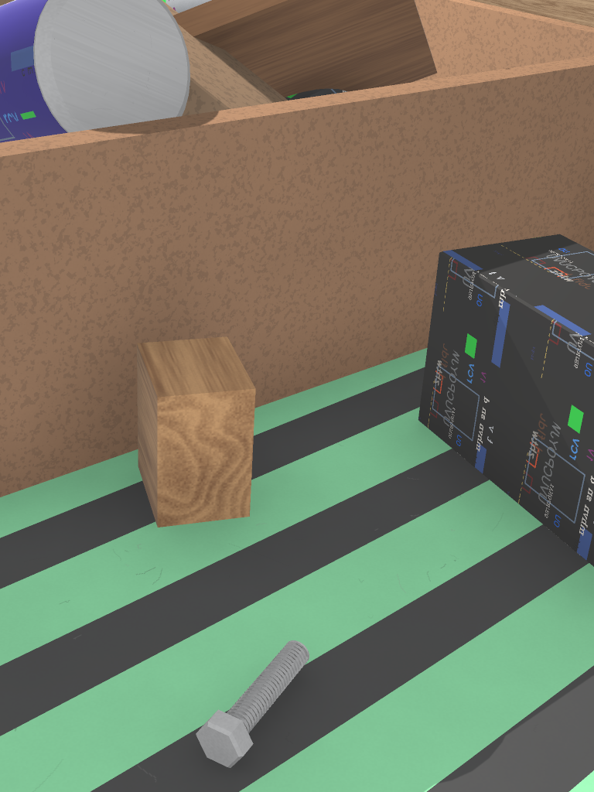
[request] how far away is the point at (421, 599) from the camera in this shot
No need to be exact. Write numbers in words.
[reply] Three hundred fifty-five millimetres
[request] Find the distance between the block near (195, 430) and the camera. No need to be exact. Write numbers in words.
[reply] Three hundred sixty-seven millimetres
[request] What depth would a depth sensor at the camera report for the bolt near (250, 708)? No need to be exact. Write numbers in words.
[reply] Two hundred ninety-five millimetres
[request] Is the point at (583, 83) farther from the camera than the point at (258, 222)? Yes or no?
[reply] Yes
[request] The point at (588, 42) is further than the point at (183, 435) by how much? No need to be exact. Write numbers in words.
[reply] Two hundred twenty-six millimetres
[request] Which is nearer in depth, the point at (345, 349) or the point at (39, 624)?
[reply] The point at (39, 624)
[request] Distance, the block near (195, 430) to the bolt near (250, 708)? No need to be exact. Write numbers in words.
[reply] One hundred three millimetres
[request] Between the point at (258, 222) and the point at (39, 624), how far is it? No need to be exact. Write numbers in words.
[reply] One hundred seventy millimetres
